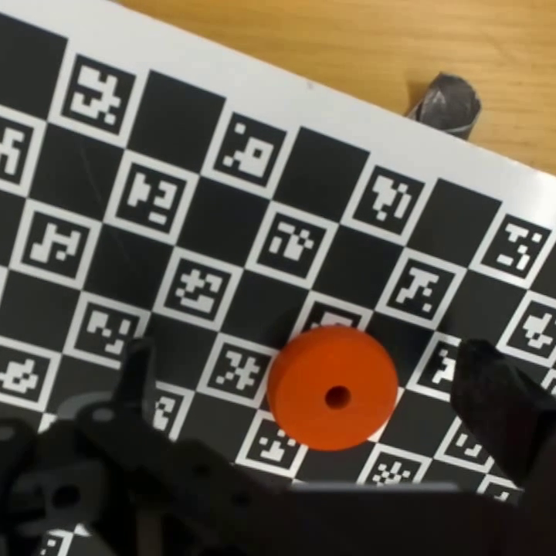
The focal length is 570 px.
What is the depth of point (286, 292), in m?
0.16
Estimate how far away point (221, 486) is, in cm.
8.7
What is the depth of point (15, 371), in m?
0.16
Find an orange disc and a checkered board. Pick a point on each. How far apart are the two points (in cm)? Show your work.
Orange disc: at (313, 383), depth ≈ 15.6 cm
Checkered board: at (136, 201), depth ≈ 14.8 cm
Gap across the image ≈ 6.8 cm
Depth gap = 15.6 − 14.8 = 0.8 cm
Total distance = √(gap across the image² + depth gap²) = √(6.8² + 0.8²) = 6.8 cm
